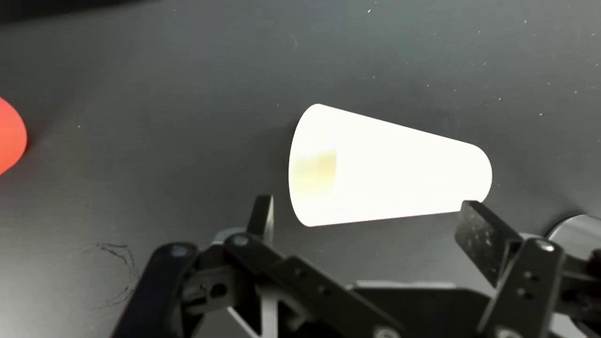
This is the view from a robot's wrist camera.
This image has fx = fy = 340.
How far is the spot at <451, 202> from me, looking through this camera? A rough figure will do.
25 cm
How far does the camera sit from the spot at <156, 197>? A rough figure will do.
28 cm
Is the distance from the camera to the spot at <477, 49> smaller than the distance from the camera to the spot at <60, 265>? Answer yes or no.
No
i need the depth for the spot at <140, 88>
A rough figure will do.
25 cm
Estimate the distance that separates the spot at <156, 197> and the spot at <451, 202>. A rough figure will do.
23 cm
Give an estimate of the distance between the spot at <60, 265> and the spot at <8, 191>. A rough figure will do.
7 cm
